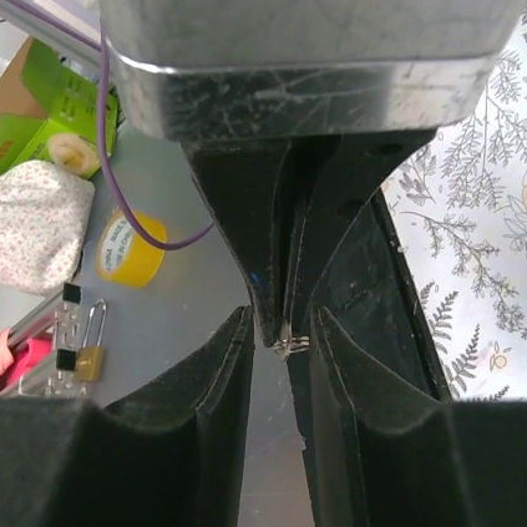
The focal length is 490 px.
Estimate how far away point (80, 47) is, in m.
0.700
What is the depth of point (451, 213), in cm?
36.6
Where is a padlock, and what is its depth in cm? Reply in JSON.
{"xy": [90, 353], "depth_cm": 65.2}
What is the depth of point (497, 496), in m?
0.030
